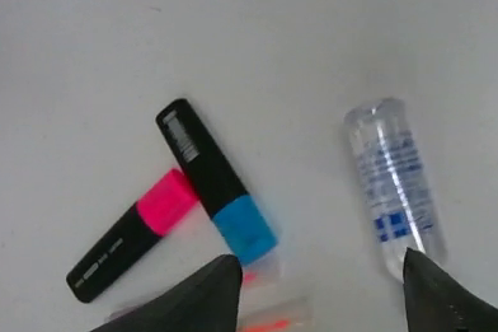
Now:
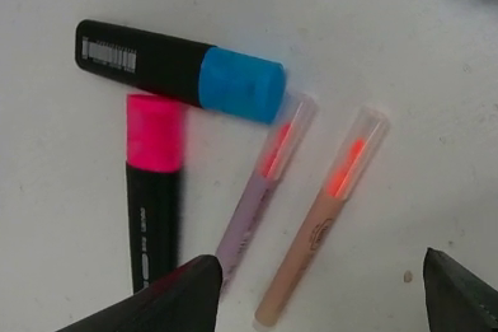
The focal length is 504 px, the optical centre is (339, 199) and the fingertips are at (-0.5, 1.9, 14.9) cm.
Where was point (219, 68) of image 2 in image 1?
[241, 211]
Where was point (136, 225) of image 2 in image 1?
[106, 243]
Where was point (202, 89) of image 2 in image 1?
[221, 213]
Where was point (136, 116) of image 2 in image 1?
[166, 185]
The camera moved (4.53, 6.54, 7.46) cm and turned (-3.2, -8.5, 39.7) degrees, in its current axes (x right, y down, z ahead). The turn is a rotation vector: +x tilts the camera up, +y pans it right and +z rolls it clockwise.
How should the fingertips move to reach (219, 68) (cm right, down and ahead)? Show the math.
In image 1: (241, 211)
Lens distortion: small
Corrected for the turn = (241, 211) rotated by (3.2, 8.5, -39.7) degrees = (332, 219)
Disparity in y = 219 − 68 = 151 px
Pixels from centre = 219 − 199 = 20 px
Depth = (focal length × move down − pixels from centre × move ahead) / disparity = (504 × 6.54 − 20 × 7.46) / 151 = (3296.16 − 149.2) / 151 = 3146.96 / 151 = 20.8 cm
Right of the camera = (x − centre x) × depth / focal length = (219 − 339) × 20.8 / 504 = -5.0 cm
Down from the camera = (y − centre y) × depth / focal length = (68 − 199) × 20.8 / 504 = -5.4 cm
From the fingertips = (right, down, depth) − fingertips = (-5.0, -5.4, 20.8) − (-0.5, 1.9, 14.9) = (-4.5, -7.3, 5.9) cm
Would closing now pinch that exact spot? no
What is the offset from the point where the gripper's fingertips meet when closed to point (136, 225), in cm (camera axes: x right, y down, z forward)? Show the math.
In image 1: (106, 243)
Lens distortion: small
Corrected for the turn = (106, 243) rotated by (3.2, 8.5, -39.7) degrees = (255, 322)
Disparity in x = 255 − 136 = 119 px
Pixels from centre = 255 − 339 = -84 px
Depth = (focal length × move right − pixels from centre × move ahead) / disparity = (504 × 4.53 − (-84) × 7.46) / 119 = (2283.12 − (-626.64)) / 119 = 2909.76 / 119 = 24.5 cm
Right of the camera = (x − centre x) × depth / focal length = (136 − 339) × 24.5 / 504 = -9.9 cm
Down from the camera = (y − centre y) × depth / focal length = (225 − 199) × 24.5 / 504 = 1.3 cm
From the fingertips = (right, down, depth) − fingertips = (-9.9, 1.3, 24.5) − (-0.5, 1.9, 14.9) = (-9.4, -0.6, 9.6) cm
Would closing now pinch that exact spot? no
